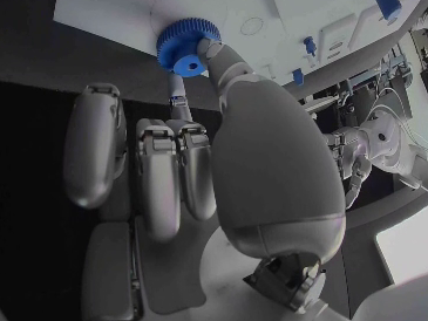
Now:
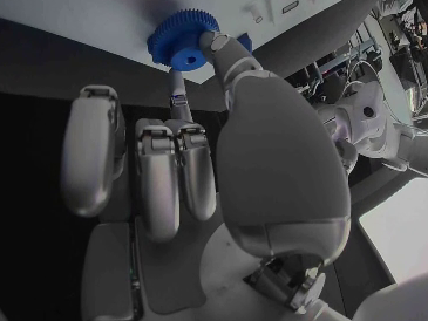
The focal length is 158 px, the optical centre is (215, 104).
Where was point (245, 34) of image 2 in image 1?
[299, 69]
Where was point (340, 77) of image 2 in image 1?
[370, 91]
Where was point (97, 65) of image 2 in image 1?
[199, 85]
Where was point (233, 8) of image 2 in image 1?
[297, 57]
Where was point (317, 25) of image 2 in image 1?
[350, 57]
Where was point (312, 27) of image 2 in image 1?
[347, 59]
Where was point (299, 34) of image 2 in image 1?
[336, 64]
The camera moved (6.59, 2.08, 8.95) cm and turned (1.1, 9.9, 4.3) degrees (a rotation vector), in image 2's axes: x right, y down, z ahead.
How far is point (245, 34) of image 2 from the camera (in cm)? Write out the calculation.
Same point in image 1: (299, 69)
Lens distortion: too large to triangulate
Depth by eye ≈ 21.2 cm
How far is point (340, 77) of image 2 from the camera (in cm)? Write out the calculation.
Same point in image 1: (370, 91)
Lens distortion: too large to triangulate
Depth by eye ≈ 118.6 cm
